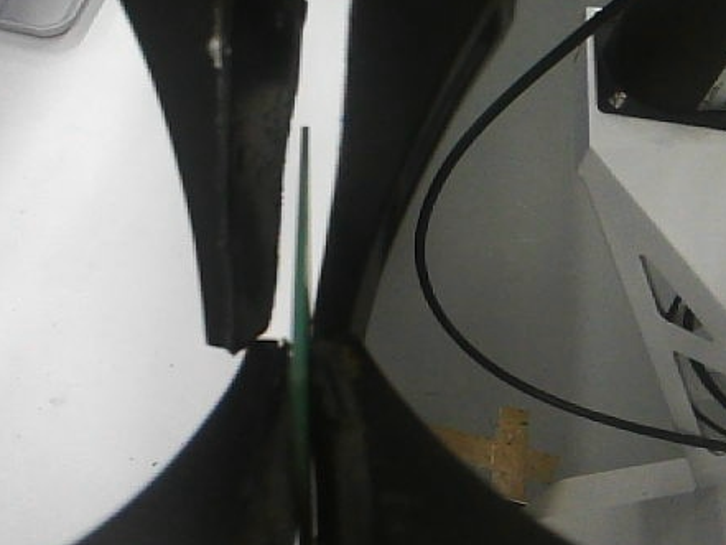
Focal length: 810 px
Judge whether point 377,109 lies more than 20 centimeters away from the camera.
no
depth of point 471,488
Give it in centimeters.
8.2 centimeters
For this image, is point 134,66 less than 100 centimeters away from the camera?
yes
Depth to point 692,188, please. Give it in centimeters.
42.4 centimeters
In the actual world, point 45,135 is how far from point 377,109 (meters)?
0.319 meters
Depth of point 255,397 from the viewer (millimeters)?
107 millimeters
